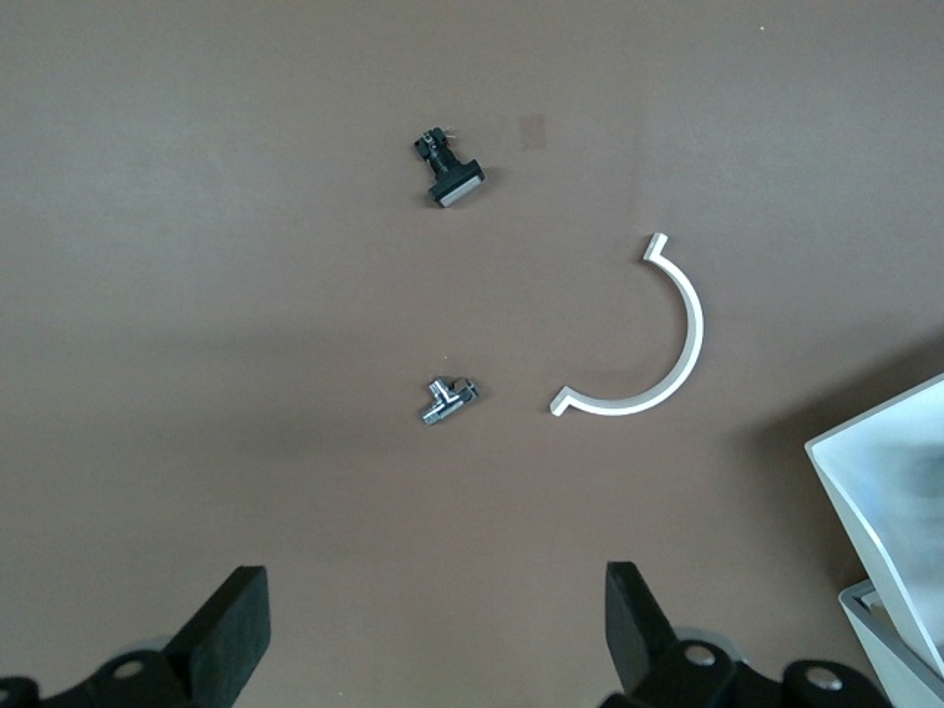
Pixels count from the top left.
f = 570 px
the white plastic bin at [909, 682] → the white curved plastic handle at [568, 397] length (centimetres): 39.0
